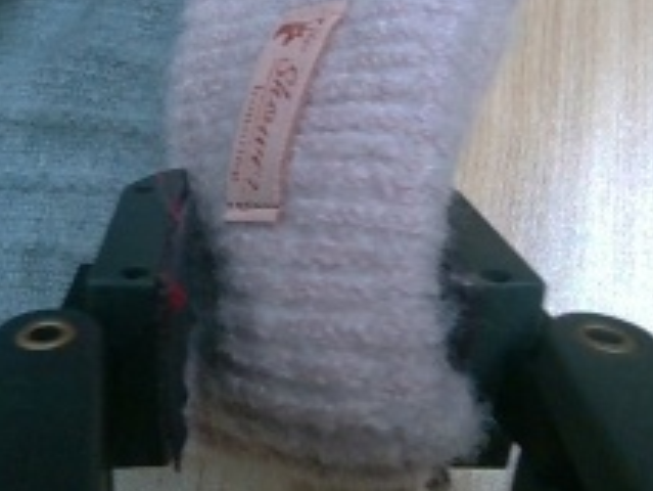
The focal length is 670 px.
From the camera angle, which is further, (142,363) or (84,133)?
(84,133)

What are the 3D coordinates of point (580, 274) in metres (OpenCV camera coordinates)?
(0.043, 0.005, 0.122)

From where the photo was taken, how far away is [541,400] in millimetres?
74

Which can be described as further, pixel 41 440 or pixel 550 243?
pixel 550 243

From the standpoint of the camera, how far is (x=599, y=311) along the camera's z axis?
12.0cm

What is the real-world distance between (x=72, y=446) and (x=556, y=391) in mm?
47

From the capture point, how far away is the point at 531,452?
76 mm

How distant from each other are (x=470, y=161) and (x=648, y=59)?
41mm

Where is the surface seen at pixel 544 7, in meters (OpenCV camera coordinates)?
(0.045, -0.050, 0.145)

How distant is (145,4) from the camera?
5.47 inches

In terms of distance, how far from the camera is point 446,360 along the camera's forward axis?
0.080 metres

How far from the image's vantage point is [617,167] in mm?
130

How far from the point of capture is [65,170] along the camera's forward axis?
0.120 metres

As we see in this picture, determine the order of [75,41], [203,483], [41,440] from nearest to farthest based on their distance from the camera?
[41,440], [203,483], [75,41]

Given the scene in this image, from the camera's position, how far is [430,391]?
0.080 metres

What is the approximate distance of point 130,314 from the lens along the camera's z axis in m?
0.072

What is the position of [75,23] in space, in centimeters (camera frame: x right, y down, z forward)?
(-5.6, -5.0, 14.1)

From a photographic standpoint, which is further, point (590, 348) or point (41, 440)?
point (590, 348)

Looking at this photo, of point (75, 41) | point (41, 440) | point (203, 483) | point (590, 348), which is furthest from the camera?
point (75, 41)

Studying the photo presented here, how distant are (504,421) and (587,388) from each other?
1.7 centimetres

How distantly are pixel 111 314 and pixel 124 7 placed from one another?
9.3 centimetres

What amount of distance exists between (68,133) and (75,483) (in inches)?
3.51
